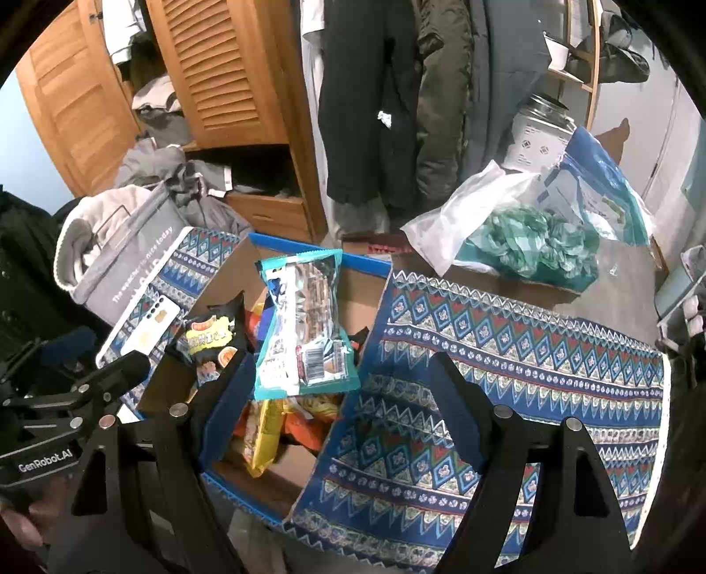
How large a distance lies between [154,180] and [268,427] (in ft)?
2.57

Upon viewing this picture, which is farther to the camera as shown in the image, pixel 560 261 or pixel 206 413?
pixel 560 261

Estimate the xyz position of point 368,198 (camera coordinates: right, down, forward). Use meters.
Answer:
(0.060, -0.198, 0.598)

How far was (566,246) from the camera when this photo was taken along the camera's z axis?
0.37 metres

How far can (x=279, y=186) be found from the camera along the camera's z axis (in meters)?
1.10

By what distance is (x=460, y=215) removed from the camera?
47.7 centimetres

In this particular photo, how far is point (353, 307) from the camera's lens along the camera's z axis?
0.42 meters

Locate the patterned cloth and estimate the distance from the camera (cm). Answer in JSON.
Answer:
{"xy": [508, 353], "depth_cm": 34.2}

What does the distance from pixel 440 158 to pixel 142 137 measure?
3.867 feet

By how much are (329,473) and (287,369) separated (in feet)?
0.57

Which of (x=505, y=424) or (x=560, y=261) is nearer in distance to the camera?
(x=505, y=424)

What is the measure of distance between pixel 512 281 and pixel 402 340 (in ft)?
1.00

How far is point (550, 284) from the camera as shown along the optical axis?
45.4cm

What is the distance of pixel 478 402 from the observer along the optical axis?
76 millimetres

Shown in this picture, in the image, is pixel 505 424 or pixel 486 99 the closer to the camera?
pixel 505 424

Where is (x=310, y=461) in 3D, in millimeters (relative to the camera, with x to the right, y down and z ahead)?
(-40, 223, 293)

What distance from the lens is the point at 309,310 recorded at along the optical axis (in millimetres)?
245

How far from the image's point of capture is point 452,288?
0.40 m
